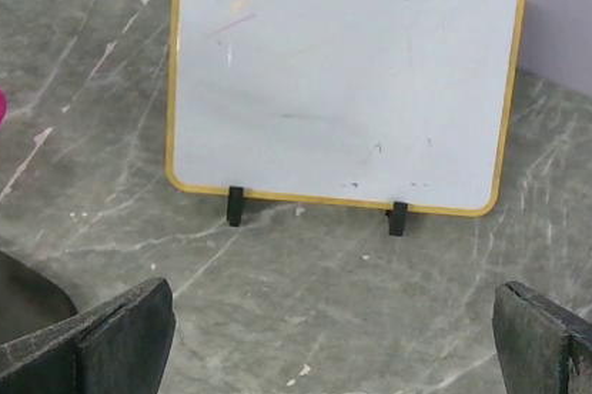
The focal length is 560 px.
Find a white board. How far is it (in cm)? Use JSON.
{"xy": [345, 80], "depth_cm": 48.9}
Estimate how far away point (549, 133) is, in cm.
58.5
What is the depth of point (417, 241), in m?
0.528
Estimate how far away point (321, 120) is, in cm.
49.5
